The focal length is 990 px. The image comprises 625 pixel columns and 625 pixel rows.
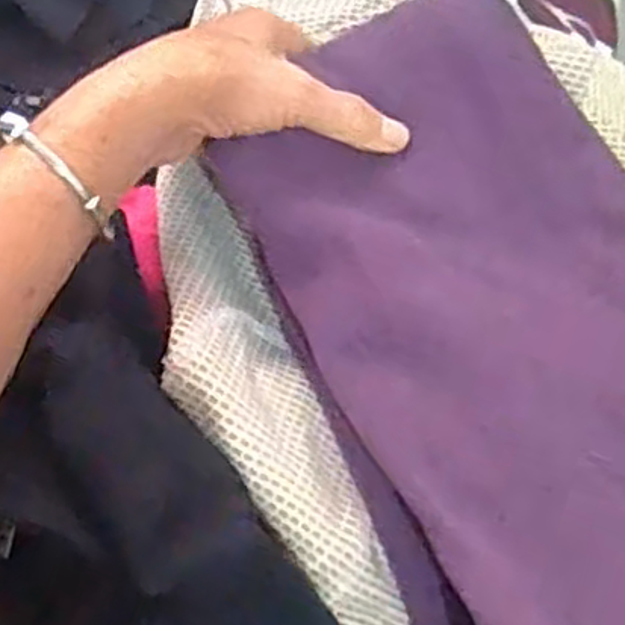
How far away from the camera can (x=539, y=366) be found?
0.433 meters

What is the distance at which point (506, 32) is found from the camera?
463mm

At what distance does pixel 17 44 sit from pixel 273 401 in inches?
11.28

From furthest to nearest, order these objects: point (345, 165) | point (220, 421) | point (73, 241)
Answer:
point (345, 165), point (220, 421), point (73, 241)

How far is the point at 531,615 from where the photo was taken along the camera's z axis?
40.8 cm

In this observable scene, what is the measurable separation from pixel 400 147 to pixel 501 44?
2.69 inches

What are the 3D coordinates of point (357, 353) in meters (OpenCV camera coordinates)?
(0.018, 0.016, 0.422)

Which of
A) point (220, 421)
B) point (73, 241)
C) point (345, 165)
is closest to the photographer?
point (73, 241)

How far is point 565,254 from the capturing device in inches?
17.74

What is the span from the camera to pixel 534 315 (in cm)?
44.0

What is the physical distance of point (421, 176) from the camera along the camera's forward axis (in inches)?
17.75

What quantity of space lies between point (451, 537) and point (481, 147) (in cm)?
17.0

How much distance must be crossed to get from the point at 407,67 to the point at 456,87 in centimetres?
2.4

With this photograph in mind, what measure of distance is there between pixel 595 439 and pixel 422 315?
0.084 meters

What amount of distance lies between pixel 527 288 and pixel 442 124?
0.082 meters

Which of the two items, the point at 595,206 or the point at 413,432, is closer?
the point at 413,432

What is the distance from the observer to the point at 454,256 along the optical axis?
0.441 meters

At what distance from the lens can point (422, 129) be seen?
0.457 metres

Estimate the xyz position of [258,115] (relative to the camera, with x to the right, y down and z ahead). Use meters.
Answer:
(-0.023, -0.083, 0.414)

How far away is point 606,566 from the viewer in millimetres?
423

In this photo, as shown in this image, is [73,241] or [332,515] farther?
[332,515]

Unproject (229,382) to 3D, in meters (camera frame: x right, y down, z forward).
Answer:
(-0.035, 0.028, 0.415)
